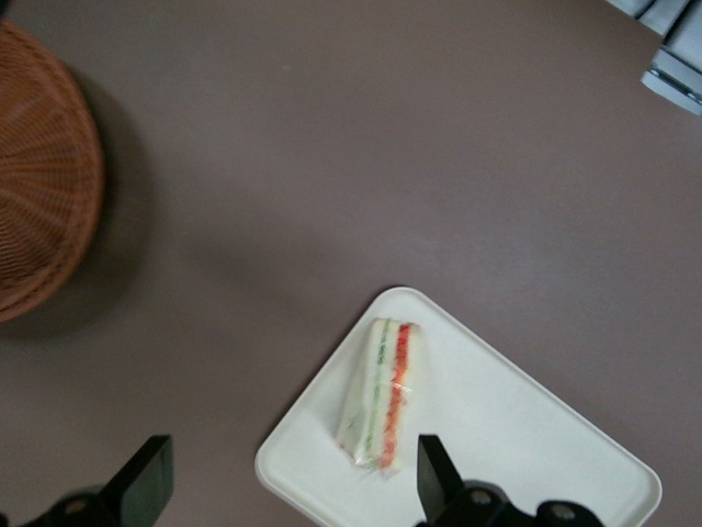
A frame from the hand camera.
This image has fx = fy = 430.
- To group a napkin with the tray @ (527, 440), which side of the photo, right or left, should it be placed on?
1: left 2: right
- 2
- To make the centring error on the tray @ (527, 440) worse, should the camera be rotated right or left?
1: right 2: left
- 2
